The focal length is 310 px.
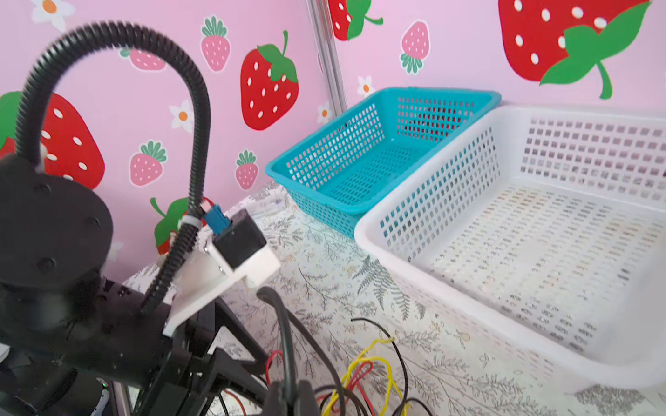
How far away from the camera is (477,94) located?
0.585 m

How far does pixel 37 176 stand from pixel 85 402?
1.209 feet

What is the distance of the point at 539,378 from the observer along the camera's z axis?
321mm

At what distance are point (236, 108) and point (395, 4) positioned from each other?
0.389 metres

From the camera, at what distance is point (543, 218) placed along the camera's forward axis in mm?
467

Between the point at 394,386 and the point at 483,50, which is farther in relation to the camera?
the point at 483,50

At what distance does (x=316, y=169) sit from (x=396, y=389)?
1.365ft

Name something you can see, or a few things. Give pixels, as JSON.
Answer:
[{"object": "black cable", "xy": [287, 345]}]

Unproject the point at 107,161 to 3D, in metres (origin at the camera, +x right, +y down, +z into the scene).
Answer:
(-0.449, -0.087, 0.571)

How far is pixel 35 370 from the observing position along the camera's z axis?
300mm

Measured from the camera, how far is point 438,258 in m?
0.453

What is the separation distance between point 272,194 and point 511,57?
0.497m

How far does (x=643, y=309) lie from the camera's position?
326 millimetres

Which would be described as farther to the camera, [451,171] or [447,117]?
[447,117]

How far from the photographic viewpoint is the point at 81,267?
0.441 ft

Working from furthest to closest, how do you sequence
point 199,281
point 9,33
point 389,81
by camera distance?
point 389,81, point 9,33, point 199,281

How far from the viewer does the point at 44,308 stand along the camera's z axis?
0.138 m

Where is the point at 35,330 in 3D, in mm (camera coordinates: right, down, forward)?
(-178, 69, 162)
